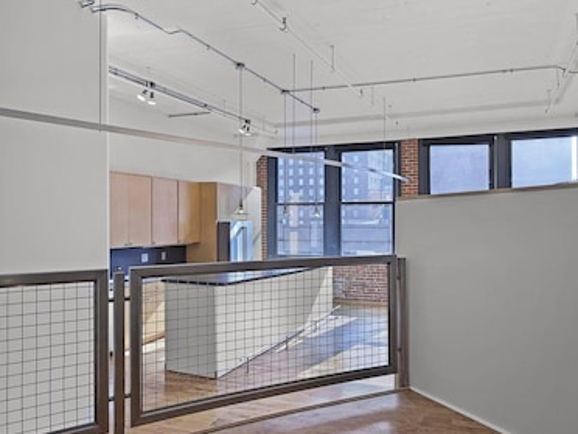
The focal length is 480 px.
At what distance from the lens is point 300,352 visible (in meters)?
4.65

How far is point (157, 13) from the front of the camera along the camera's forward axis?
3.97 meters

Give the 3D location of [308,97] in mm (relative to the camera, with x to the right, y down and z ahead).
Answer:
(291, -1618, 6513)

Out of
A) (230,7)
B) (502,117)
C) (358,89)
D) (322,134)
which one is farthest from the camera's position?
(322,134)

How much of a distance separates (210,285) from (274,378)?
0.95 meters

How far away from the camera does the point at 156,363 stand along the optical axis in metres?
4.47

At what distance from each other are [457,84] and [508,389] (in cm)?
408

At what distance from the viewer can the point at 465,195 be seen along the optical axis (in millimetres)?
2909

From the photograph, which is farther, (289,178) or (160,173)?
(289,178)

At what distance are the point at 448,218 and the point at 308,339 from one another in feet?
8.50

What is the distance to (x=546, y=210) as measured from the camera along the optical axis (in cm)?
234

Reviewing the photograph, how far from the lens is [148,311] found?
5395mm

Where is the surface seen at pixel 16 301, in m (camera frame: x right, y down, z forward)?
(-1.44, 0.46, 2.79)

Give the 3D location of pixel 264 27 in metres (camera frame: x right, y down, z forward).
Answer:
(-0.18, -1.61, 4.17)

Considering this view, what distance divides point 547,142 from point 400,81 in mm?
3333

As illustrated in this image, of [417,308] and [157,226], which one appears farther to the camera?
[157,226]

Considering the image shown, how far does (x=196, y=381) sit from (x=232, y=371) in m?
0.32

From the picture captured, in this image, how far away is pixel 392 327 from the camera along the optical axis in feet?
10.7

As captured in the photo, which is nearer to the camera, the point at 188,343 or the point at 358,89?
the point at 188,343

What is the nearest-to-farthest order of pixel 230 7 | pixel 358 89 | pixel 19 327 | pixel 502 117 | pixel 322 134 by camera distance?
pixel 19 327 → pixel 230 7 → pixel 358 89 → pixel 502 117 → pixel 322 134

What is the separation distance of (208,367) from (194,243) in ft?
11.9

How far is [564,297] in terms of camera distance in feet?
7.22

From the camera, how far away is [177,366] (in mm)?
4200
